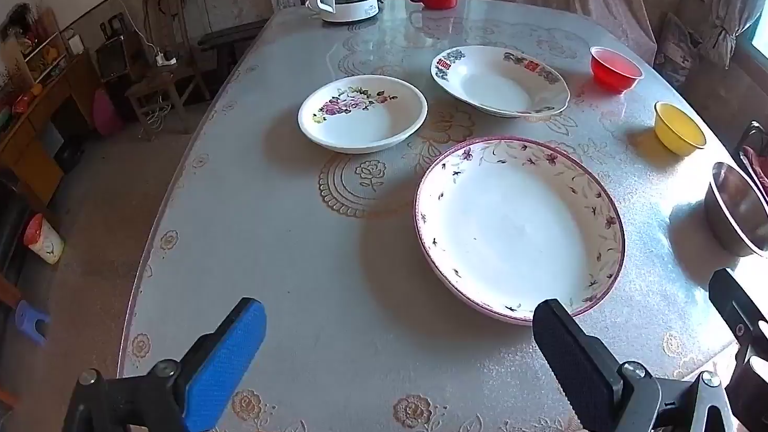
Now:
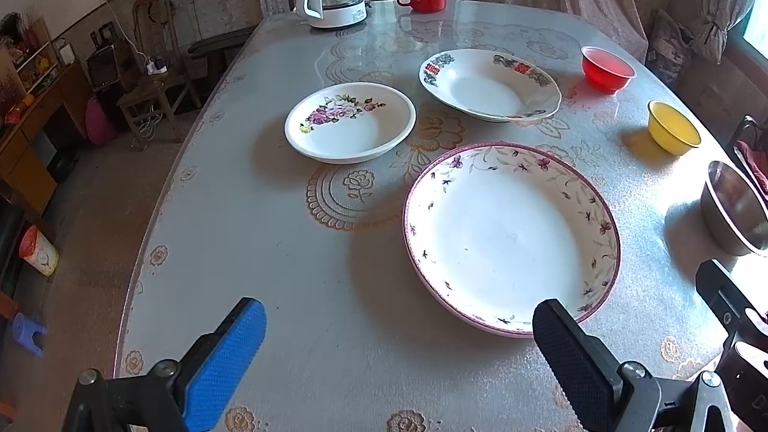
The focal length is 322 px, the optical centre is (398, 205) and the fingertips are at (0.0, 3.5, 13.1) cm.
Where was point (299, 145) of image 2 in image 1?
[312, 134]
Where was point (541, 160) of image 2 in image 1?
[549, 155]
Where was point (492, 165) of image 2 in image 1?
[502, 159]
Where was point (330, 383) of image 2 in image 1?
[338, 366]
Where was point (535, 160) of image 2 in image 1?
[543, 154]
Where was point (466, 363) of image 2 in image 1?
[473, 350]
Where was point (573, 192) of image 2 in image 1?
[580, 186]
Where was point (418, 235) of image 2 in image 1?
[429, 223]
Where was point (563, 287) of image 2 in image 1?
[568, 279]
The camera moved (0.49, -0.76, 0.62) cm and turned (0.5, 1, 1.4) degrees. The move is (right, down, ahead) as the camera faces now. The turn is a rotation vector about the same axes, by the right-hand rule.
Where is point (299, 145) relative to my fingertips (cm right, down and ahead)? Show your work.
In image 1: (312, 134)
Lens distortion: small
With the camera's turn undone = (312, 134) rotated by (-0.5, -1, -1.4) degrees = (304, 139)
Shift in y = 139 - 145 = -6 px, too small to triangulate
Depth: about 33.4 cm
Right of the camera: about -10.8 cm
Down from the camera: about -6.6 cm
From the fingertips = (right, down, depth) - fingertips = (-10.8, -6.6, 33.4) - (0.0, 3.5, 13.1) = (-10.8, -10.1, 20.3) cm
Between the fingers? no
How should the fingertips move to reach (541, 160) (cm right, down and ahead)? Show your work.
In image 1: (549, 155)
Lens distortion: small
With the camera's turn undone = (549, 155) rotated by (-0.5, -1, -1.4) degrees = (541, 155)
Shift in y = 155 - 160 = -5 px, too small to triangulate
Depth: about 32.1 cm
Right of the camera: about 15.5 cm
Down from the camera: about -4.9 cm
From the fingertips = (right, down, depth) - fingertips = (15.5, -4.9, 32.1) - (0.0, 3.5, 13.1) = (15.5, -8.4, 19.0) cm
Between the fingers? no
